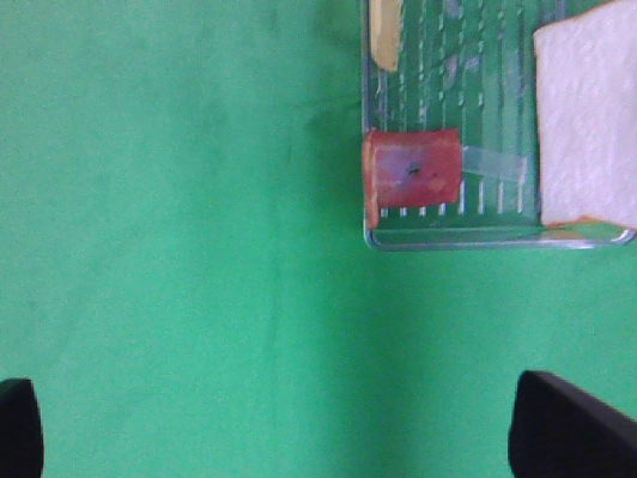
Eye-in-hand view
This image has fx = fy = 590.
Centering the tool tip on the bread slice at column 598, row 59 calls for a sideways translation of 15.4 cm to the right.
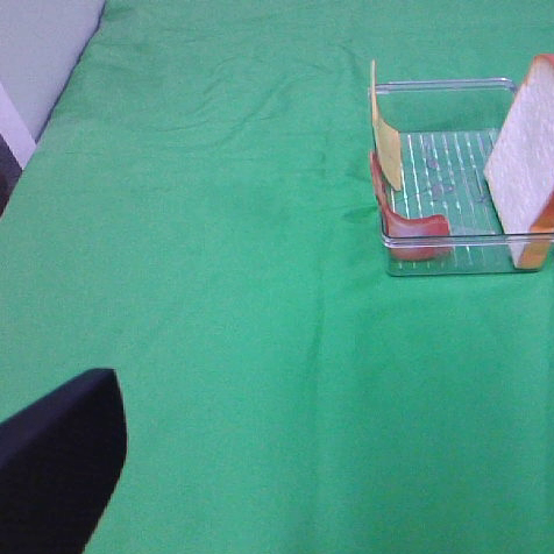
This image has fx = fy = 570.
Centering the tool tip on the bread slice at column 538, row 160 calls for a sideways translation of 13.6 cm to the right.
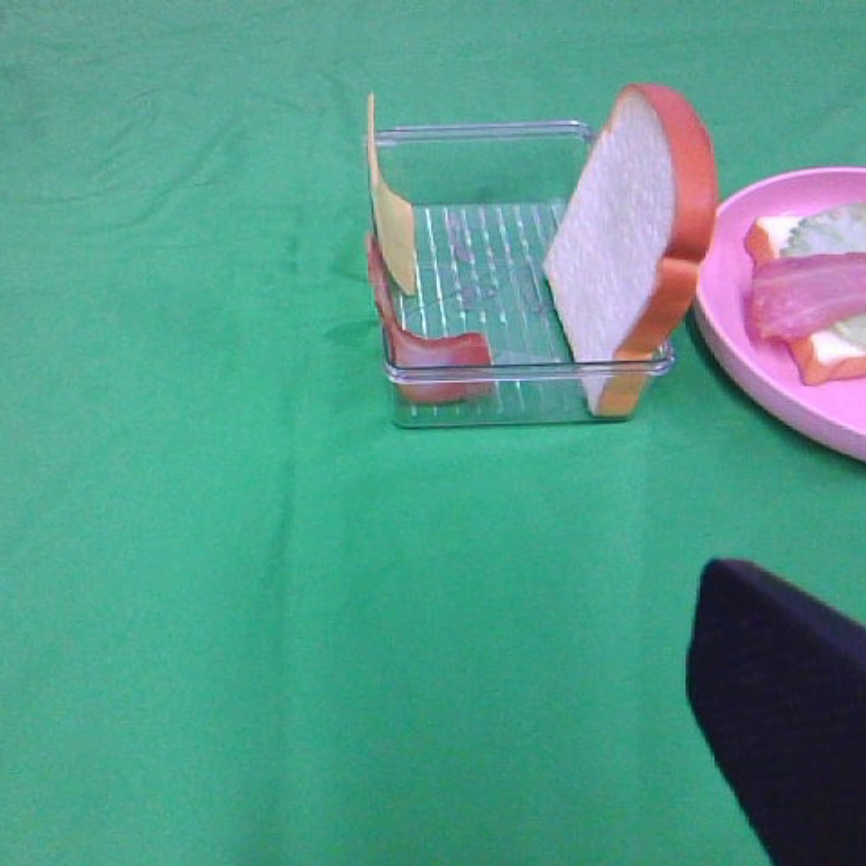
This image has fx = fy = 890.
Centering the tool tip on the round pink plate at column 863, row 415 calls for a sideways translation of 26.4 cm to the right.
